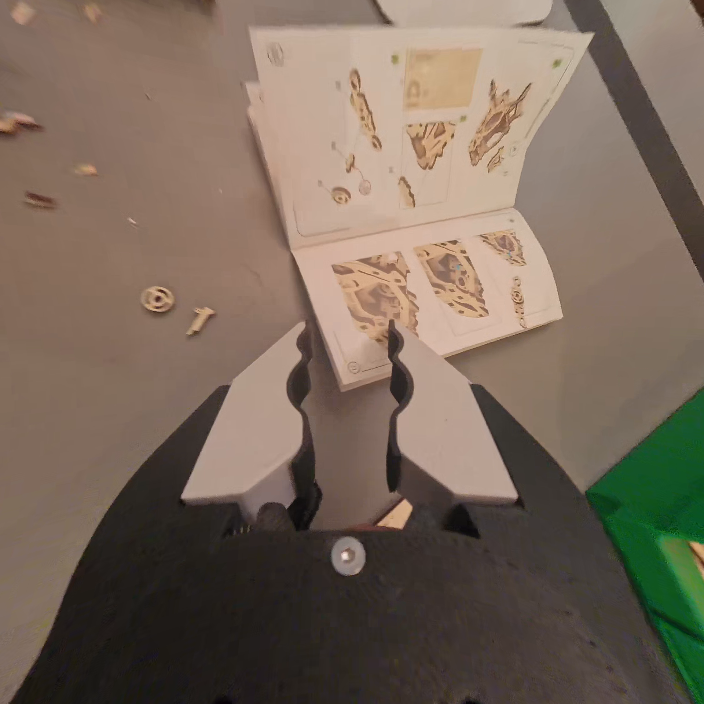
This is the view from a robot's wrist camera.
At what distance from the camera does point column 308, row 147 appear? Use a full sentence.
The camera depth at point column 308, row 147 is 5.7 inches.
What's the camera depth reading for point column 184, row 273? Use a full sentence.
The camera is separated from point column 184, row 273 by 6.1 inches.
What is the distance between the camera and point column 410, row 354? Use a full sentence.
Point column 410, row 354 is at a depth of 4.2 inches.
farther from camera: the small wooden peg at column 200, row 320 than the open instruction booklet at column 419, row 190? True or false?
false
